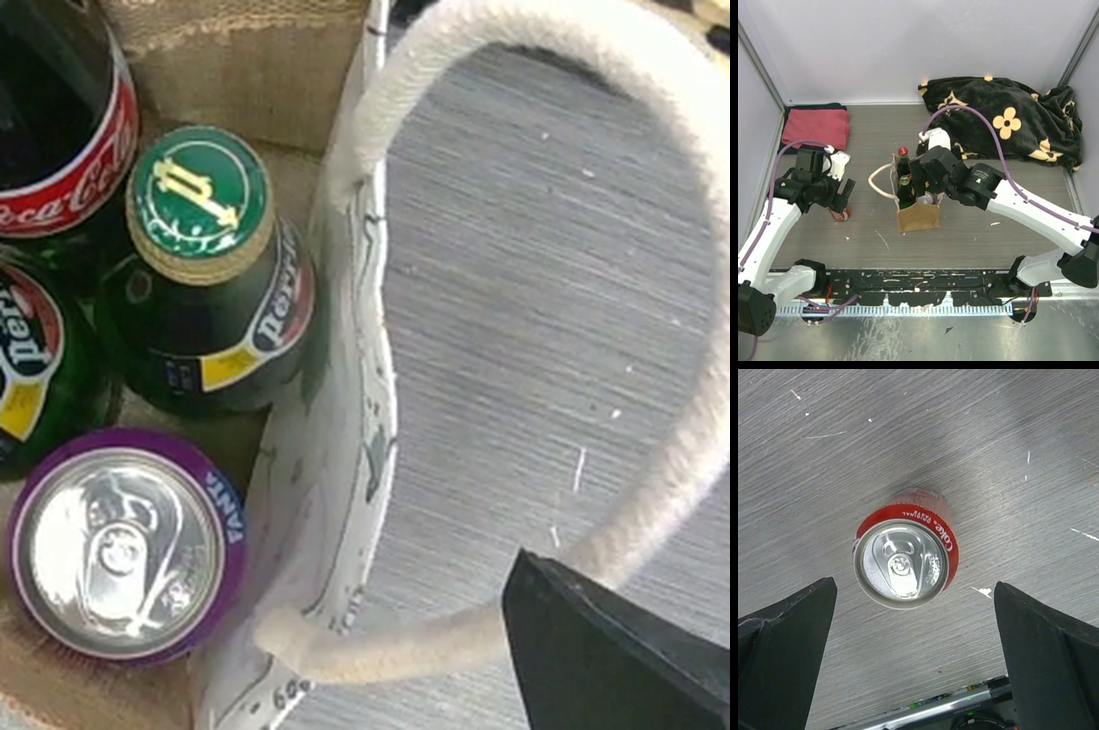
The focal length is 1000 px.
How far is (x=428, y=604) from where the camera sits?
37.0 cm

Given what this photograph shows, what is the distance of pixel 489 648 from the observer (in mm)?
167

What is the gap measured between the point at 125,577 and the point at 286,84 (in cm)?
14.8

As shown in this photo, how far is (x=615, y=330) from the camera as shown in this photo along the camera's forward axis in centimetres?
39.1

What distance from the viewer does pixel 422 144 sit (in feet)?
1.269

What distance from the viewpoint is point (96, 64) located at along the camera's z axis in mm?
215

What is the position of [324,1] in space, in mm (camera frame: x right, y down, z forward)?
(-10, -84, 239)

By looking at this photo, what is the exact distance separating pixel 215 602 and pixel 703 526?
214 mm

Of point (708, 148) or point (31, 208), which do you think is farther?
point (31, 208)

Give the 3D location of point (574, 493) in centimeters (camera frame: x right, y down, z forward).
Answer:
(7.8, 4.9, 38.2)

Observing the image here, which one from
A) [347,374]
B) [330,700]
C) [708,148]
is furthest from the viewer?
[330,700]

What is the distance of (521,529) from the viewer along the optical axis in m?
0.378

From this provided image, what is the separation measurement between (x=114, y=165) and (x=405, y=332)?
0.159 metres

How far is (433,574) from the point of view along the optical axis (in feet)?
1.218

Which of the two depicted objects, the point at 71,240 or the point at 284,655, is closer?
the point at 284,655

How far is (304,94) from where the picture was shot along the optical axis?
0.299 metres

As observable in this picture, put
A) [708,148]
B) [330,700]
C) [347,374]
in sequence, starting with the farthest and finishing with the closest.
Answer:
[330,700] > [347,374] > [708,148]

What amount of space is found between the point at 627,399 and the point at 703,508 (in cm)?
5.0

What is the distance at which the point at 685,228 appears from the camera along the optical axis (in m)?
0.399

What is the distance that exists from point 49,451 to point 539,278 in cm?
20.1

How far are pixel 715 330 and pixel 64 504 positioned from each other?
165 millimetres

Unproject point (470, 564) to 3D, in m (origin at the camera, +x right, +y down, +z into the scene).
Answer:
(0.039, 0.075, 0.374)

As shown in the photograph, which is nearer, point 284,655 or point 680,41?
point 680,41
